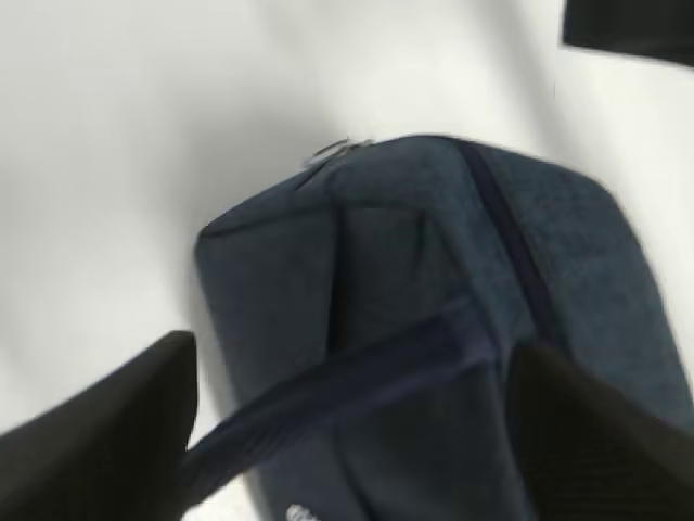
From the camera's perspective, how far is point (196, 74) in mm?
322

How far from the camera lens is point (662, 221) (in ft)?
1.679

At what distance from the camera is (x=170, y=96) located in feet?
1.035

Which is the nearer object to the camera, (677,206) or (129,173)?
(129,173)

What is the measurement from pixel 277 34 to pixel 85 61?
0.116m

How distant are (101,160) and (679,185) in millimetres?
516

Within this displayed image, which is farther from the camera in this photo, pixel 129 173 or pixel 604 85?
pixel 604 85

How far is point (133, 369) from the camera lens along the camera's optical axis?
9.6 cm

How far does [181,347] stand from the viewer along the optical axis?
10.8 centimetres

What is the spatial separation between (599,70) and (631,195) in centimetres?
11.8

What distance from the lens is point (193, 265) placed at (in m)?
0.316

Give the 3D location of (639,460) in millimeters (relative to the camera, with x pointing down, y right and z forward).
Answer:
(30, 40, 73)

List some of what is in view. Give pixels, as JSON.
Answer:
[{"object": "loop handle", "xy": [357, 376]}]

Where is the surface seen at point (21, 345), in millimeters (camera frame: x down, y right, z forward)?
(54, -169, 280)

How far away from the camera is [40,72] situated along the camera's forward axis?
28.7cm

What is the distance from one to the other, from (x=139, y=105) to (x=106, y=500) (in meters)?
0.271

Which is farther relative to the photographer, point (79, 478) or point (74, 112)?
point (74, 112)

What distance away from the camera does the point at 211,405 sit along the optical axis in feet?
1.039
